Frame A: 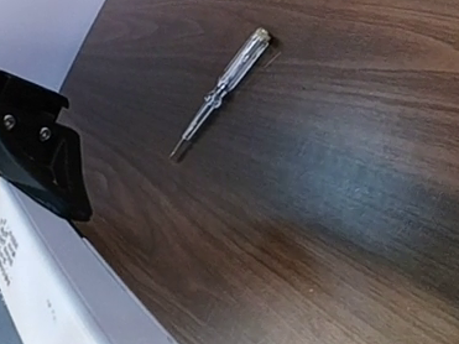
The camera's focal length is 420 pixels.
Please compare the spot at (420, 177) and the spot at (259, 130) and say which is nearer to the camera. The spot at (420, 177).
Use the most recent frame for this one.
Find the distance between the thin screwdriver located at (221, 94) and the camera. 331 millimeters.
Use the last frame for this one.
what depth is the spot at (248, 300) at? 253 millimeters.
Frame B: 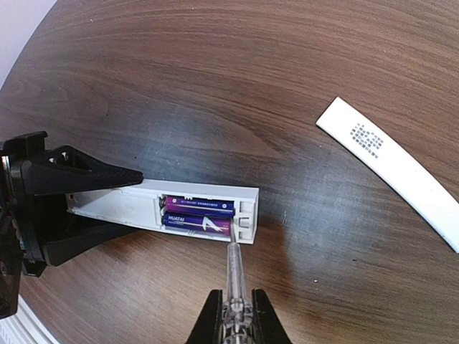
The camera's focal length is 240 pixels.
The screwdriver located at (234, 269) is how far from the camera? 99 millimeters.
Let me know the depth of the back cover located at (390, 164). 145 millimeters.
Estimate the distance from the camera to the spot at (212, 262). 164 millimeters.
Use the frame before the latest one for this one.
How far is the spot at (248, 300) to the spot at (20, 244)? 164 millimeters.
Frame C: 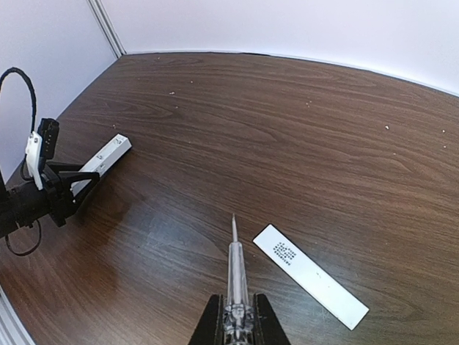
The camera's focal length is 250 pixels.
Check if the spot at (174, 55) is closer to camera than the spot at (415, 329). No.
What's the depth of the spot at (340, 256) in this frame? 247 millimeters.
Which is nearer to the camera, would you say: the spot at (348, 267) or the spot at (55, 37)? The spot at (348, 267).
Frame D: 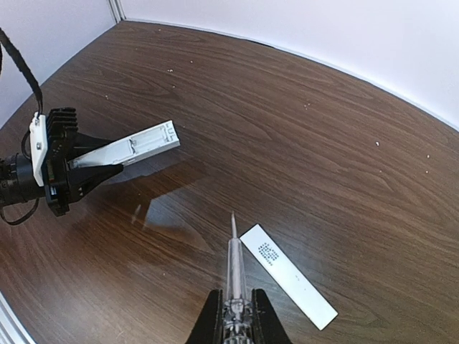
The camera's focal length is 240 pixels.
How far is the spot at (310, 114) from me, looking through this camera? 388 millimeters.
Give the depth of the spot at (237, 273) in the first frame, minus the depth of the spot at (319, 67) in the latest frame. -194 millimeters.
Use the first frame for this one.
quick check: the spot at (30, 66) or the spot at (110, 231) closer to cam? The spot at (110, 231).
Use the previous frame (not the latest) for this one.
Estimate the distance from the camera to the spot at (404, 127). 328 millimeters.
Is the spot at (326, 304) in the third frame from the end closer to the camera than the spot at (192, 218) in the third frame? Yes.
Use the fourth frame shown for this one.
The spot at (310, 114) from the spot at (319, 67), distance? 151 millimeters.
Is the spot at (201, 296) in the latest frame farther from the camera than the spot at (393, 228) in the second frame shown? Yes.
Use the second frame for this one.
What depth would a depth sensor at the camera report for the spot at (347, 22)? 185 millimeters.
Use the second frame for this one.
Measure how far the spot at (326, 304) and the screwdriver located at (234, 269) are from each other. 88 millimeters.
